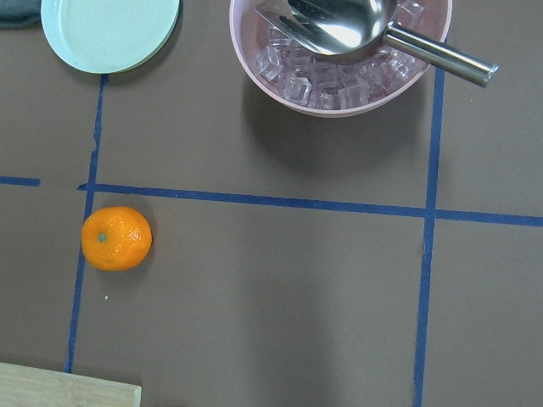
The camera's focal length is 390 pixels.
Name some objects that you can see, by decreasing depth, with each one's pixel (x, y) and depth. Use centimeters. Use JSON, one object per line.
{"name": "light green plate", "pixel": [98, 36], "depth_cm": 49.9}
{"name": "light wooden board", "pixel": [19, 386], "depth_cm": 47.4}
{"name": "orange tangerine", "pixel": [114, 238], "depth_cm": 42.1}
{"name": "clear ice cube", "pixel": [276, 38], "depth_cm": 40.9}
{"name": "clear ice cube", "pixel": [298, 55], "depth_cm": 40.6}
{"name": "pink bowl", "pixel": [248, 30], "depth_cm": 40.6}
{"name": "clear ice cube", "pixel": [301, 70], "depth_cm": 40.3}
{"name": "clear ice cube", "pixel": [270, 64], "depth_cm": 40.2}
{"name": "clear ice cube", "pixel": [294, 89], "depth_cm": 40.0}
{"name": "clear ice cube", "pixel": [322, 75], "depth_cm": 39.6}
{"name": "clear ice cube", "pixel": [323, 100], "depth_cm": 39.2}
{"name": "clear ice cube", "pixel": [349, 75], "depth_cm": 38.7}
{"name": "clear ice cube", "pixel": [357, 96], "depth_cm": 38.2}
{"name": "clear ice cube", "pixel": [374, 75], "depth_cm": 38.1}
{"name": "clear ice cube", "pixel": [405, 64], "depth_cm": 37.6}
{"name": "metal scoop", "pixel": [350, 30], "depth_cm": 37.0}

